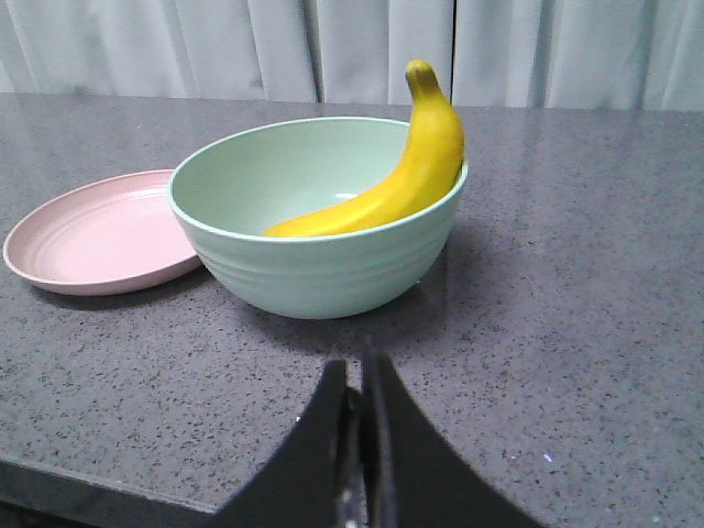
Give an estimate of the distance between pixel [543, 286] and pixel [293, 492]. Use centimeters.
~35.7 cm
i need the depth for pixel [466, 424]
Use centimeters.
~29.3 cm
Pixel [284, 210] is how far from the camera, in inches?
~17.6 in
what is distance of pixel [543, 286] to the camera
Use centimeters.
~39.3 cm
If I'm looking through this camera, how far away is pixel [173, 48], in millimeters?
~832 mm
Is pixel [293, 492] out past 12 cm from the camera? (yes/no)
No
